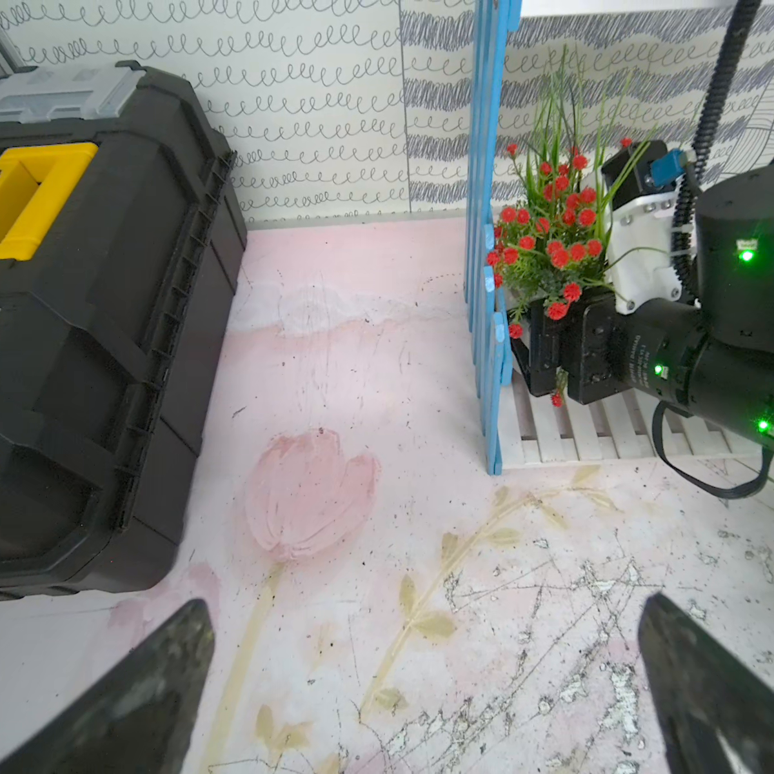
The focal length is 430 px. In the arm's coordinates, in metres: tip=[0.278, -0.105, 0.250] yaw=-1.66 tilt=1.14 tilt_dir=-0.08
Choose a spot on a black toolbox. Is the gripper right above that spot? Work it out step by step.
Black toolbox: at (32, 498)
Where the gripper would land: (434, 702)
Offset right in the picture ≈ -0.193 m
Offset up in the picture ≈ 0.067 m
Picture right, in the arm's axes = (cos(yaw), sin(yaw)) = (cos(-1.66), sin(-1.66)) = (-0.089, -0.996)
Picture up, in the arm's axes = (-sin(yaw), cos(yaw)) = (0.996, -0.089)
Move = offset right · picture right + offset up · picture up = -0.193 · (-0.089, -0.996) + 0.067 · (0.996, -0.089) = (0.084, 0.186) m
Target = tip + move = (0.278, -0.105) + (0.084, 0.186) = (0.362, 0.081) m
Length of the move = √(0.084² + 0.186²) = 0.204 m
Lined up (within 0.02 m)? 0.204 ≥ 0.02, so no
